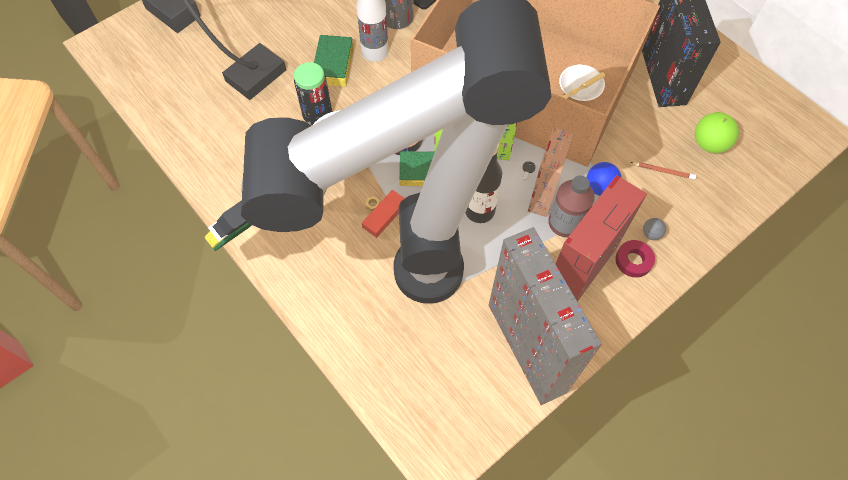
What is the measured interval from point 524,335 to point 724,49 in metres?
0.874

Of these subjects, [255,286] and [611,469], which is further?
[611,469]

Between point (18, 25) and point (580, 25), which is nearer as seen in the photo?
point (580, 25)

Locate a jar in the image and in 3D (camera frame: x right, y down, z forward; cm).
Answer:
(312,91), at (-21.6, -28.8, 138.9)

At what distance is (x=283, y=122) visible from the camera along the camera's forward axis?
34.29 inches

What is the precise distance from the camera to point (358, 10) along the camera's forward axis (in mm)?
1450

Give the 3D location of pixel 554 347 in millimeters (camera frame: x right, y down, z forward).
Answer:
(189, 156, 1037)

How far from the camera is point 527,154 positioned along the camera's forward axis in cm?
146.2

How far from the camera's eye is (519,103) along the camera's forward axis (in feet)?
2.646

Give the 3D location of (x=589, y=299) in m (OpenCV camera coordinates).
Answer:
(0.305, 0.110, 1.322)

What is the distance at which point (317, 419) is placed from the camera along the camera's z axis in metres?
1.828

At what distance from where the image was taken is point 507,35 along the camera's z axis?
2.546 ft

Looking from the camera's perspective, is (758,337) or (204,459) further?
(758,337)

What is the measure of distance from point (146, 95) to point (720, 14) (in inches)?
74.40

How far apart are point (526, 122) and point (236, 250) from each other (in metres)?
0.617

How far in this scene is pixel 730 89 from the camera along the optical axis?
5.043ft

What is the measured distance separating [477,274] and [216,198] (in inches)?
21.07

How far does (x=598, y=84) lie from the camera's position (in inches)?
60.10
